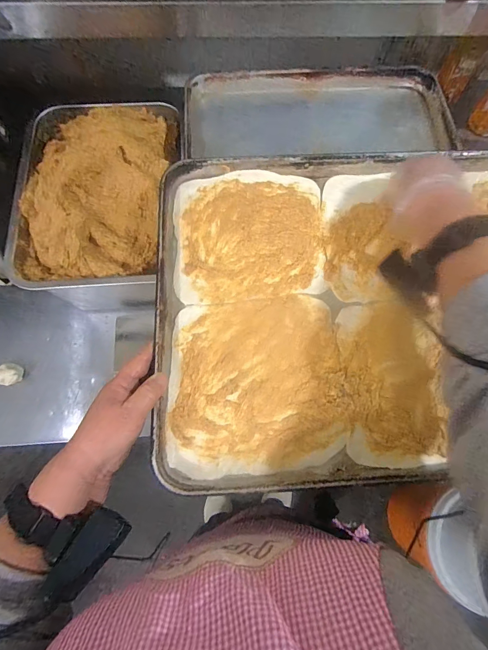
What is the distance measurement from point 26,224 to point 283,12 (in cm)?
68.9

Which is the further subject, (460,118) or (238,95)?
(460,118)

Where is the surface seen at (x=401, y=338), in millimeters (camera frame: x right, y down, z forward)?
(186, 17, 393)

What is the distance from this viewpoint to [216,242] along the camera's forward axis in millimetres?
432

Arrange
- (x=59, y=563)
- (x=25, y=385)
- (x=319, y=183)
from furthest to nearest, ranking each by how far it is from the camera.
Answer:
(x=25, y=385) → (x=319, y=183) → (x=59, y=563)

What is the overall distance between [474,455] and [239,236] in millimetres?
334

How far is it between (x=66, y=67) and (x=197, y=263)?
61.6 centimetres

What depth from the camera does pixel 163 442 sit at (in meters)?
0.352

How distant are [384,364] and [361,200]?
0.723 feet

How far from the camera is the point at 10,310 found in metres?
0.753

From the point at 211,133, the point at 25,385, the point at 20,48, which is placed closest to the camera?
the point at 211,133

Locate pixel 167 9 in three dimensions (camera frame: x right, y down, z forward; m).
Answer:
(-0.142, -0.593, 0.656)

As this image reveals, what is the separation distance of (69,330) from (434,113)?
0.902m

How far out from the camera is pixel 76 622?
257 mm

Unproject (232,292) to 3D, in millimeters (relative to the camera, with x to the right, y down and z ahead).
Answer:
(-12, -38, 410)

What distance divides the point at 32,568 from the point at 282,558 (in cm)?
20.4

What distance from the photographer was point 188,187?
0.464m

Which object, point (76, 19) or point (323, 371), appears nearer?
point (323, 371)

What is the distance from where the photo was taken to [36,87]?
27.21 inches

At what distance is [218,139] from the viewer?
0.529 metres

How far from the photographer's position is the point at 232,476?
351 millimetres

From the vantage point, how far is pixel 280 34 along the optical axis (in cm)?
76.3

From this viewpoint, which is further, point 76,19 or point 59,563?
point 76,19
